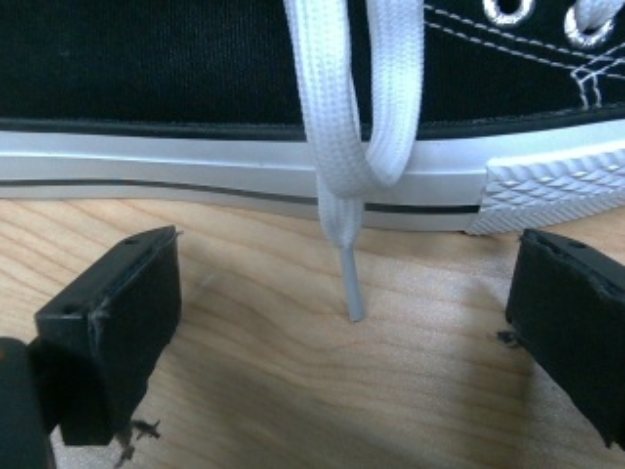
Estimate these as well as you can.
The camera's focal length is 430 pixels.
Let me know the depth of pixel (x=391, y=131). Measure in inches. 3.2 inches.
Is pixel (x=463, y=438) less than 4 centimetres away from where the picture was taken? No.
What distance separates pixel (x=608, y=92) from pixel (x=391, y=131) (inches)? 1.9 inches.
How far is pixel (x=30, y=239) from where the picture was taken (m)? 0.111 metres.
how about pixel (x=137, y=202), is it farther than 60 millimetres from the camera Yes.
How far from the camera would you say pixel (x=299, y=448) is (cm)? 9.0 centimetres.
